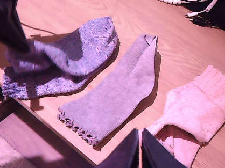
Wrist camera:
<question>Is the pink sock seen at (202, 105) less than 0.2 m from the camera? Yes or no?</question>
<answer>No.</answer>
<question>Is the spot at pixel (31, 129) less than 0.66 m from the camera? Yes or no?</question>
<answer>No.</answer>
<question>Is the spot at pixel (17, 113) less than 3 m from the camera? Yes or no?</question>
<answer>Yes.</answer>
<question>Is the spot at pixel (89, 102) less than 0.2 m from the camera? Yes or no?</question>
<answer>No.</answer>
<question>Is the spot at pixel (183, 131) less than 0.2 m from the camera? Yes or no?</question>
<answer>No.</answer>
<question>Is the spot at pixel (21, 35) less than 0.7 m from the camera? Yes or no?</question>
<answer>Yes.</answer>
